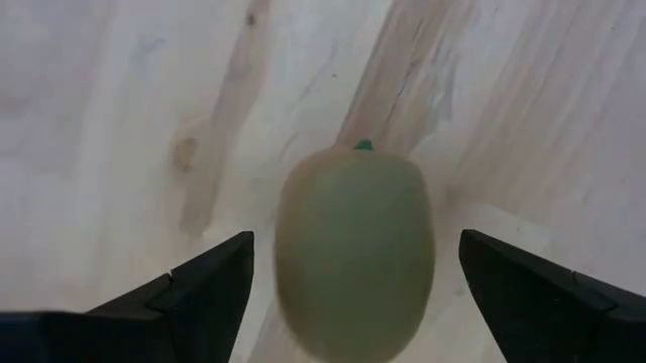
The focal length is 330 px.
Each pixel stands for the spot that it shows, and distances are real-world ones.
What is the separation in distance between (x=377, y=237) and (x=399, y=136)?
0.051 meters

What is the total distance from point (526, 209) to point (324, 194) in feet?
0.302

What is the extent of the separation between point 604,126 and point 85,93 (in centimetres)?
20.6

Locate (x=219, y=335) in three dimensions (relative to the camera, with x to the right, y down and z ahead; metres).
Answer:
(-0.026, 0.037, 0.081)

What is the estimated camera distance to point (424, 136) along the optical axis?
0.131m

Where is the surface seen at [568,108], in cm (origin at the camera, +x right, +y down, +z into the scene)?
(9.4, -3.0, 12.5)

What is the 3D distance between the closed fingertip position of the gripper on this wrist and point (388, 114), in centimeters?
5.3

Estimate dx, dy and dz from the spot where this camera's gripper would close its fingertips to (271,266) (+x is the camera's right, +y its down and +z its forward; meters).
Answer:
(-0.034, 0.017, 0.035)

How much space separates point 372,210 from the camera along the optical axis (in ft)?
0.317

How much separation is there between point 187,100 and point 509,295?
128 mm

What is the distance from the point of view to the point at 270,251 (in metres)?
0.143

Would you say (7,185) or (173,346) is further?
(7,185)

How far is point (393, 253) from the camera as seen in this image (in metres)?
0.097

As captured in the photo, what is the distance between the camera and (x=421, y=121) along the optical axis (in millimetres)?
130

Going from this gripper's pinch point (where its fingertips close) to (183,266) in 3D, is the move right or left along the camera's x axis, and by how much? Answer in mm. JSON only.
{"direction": "left", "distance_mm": 44}

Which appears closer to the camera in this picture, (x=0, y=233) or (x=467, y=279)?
(x=467, y=279)

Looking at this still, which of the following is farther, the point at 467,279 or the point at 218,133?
the point at 218,133

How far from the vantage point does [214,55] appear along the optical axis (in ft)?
0.414

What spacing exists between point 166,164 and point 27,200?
0.065 meters

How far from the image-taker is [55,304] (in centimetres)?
15.1

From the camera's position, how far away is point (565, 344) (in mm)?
65

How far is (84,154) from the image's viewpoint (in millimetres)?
136

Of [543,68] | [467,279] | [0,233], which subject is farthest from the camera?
[0,233]

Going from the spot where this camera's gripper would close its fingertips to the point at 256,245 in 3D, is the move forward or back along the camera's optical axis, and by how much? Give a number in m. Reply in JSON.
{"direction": "forward", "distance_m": 0.033}

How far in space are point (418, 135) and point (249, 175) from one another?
0.071 m

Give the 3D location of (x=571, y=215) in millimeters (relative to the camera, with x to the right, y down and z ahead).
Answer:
(102, 13, 134)

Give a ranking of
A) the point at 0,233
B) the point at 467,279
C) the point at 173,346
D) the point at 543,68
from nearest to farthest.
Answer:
the point at 173,346
the point at 467,279
the point at 543,68
the point at 0,233
